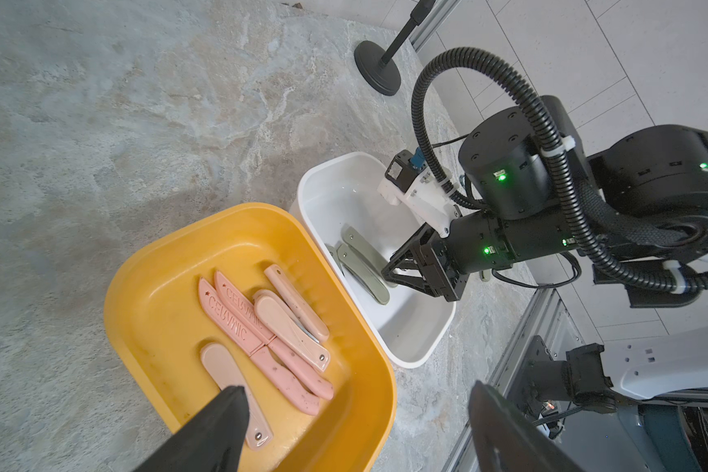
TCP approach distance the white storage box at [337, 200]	30.5 cm
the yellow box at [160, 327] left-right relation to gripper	left
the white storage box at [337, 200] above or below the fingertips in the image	above
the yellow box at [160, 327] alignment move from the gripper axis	17.0 cm left, 8.1 cm down
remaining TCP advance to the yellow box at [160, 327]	11.1 cm
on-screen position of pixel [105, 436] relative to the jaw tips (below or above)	below
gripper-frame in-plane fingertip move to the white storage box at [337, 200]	3.6 cm left, 4.7 cm down
